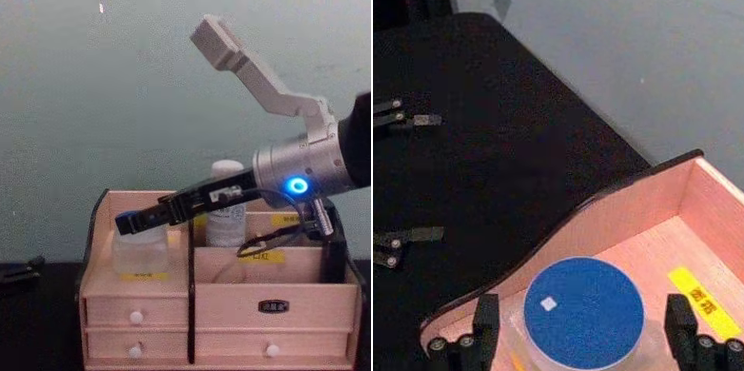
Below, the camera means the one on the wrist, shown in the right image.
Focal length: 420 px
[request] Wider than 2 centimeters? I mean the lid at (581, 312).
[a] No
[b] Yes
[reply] [b] Yes
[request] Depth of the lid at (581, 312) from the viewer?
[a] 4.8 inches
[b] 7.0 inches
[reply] [b] 7.0 inches
